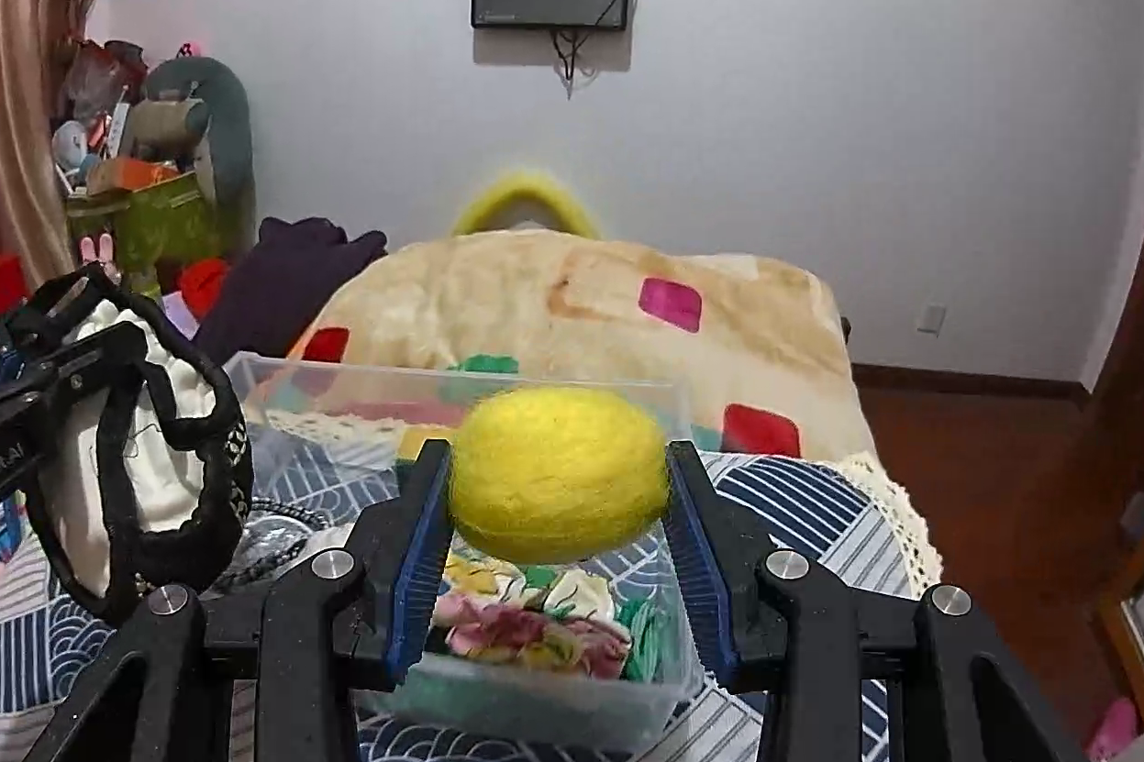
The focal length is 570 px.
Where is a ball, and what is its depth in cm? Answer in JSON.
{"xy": [560, 487], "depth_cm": 9.4}
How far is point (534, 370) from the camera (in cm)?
60.5
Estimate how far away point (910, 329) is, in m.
1.52
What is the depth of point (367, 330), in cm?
67.4
